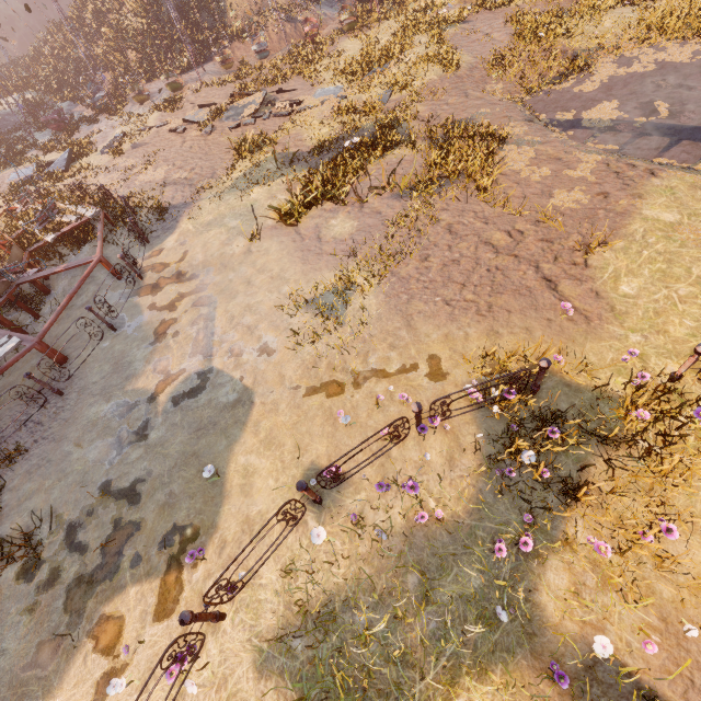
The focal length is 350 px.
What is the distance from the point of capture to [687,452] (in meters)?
4.64

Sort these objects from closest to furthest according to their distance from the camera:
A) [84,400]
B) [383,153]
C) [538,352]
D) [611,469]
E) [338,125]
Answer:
[611,469] → [538,352] → [84,400] → [383,153] → [338,125]

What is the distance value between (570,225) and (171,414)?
9668 millimetres

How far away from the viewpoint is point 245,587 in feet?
16.8

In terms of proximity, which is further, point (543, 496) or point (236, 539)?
point (236, 539)

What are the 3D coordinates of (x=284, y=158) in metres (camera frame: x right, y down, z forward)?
(-2.38, -6.92, 12.61)

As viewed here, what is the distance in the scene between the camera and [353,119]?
12.9 meters

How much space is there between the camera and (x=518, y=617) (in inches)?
175

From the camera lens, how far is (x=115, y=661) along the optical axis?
4.99 meters

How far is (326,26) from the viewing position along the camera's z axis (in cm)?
2589

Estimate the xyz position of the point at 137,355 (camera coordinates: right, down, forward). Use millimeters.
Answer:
(-5290, 122, 8703)

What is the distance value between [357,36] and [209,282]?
20528 millimetres

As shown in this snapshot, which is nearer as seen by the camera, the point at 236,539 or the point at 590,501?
the point at 590,501

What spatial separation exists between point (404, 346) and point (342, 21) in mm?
25870

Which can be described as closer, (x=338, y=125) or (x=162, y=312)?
(x=162, y=312)

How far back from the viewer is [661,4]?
1429 cm

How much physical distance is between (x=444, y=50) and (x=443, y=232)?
484 inches

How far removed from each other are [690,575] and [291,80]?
78.9ft

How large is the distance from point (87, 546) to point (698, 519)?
901cm

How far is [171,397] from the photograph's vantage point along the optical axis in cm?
763

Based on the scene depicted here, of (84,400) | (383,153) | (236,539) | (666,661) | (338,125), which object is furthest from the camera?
(338,125)

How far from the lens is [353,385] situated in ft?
22.3

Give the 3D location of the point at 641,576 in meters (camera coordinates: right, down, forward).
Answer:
(3.61, 2.81, 4.35)
